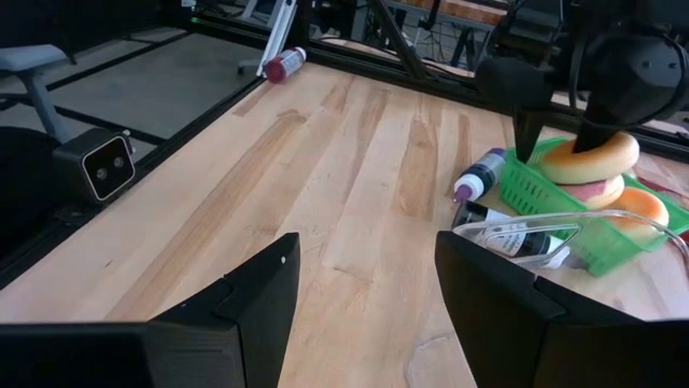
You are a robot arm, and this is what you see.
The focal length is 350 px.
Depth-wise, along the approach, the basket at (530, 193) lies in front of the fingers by 24 cm.
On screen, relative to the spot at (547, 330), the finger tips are higher.
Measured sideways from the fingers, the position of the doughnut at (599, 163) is 23 cm to the right.
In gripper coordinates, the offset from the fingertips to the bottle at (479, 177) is 14 cm to the right, 6 cm down and 26 cm forward.
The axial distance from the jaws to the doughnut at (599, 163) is 22 cm.
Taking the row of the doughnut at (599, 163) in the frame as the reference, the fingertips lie below it.
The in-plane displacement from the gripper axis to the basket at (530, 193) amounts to 18 cm to the right and 7 cm down.
